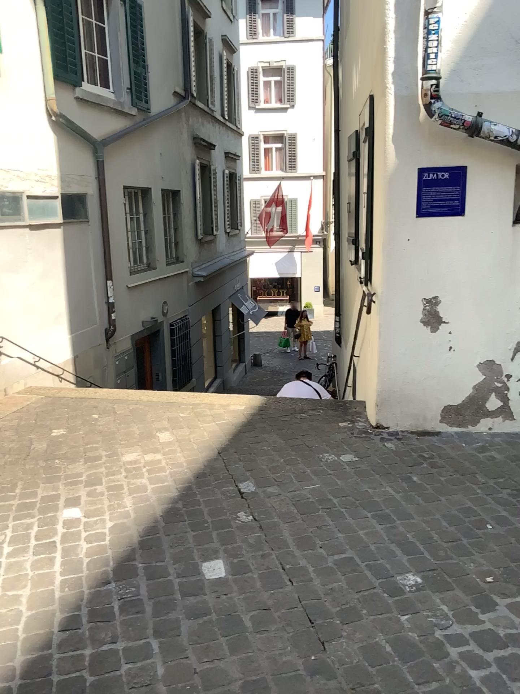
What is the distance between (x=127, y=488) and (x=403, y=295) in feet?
6.39

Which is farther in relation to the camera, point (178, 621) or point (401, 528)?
point (401, 528)

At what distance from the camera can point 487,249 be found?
3418 millimetres

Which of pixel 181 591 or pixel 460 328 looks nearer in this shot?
pixel 181 591

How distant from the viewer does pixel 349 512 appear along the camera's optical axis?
2.70 meters

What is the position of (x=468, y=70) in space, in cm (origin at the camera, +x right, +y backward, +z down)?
(116, -323, -153)

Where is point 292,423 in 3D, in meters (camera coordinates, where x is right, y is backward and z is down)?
(0.21, -3.95, 0.53)

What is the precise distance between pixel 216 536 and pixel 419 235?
6.85 ft

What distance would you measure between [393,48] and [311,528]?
8.60 feet

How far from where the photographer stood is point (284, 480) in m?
3.03

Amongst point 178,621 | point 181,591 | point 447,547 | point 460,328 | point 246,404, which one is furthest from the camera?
point 246,404

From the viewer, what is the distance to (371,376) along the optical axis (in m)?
3.69

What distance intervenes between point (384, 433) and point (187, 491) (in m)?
1.40

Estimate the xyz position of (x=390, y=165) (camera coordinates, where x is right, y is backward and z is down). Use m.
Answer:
(0.74, -3.34, -1.04)

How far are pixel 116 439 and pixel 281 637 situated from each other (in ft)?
6.67

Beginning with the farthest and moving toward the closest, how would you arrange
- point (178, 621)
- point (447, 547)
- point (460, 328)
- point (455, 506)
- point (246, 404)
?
point (246, 404) → point (460, 328) → point (455, 506) → point (447, 547) → point (178, 621)

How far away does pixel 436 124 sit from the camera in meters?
3.30

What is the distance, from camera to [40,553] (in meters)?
2.37

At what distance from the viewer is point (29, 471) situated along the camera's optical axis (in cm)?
315

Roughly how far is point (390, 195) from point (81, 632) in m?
2.70

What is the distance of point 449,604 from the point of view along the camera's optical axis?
2088 mm

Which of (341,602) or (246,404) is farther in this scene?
(246,404)

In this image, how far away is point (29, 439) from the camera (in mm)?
3701
